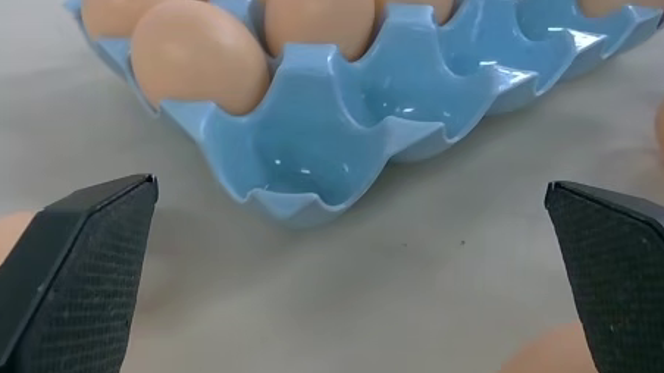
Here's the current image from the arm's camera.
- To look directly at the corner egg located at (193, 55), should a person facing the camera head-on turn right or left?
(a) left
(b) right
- b
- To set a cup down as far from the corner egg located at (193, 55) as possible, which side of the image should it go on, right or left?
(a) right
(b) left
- a
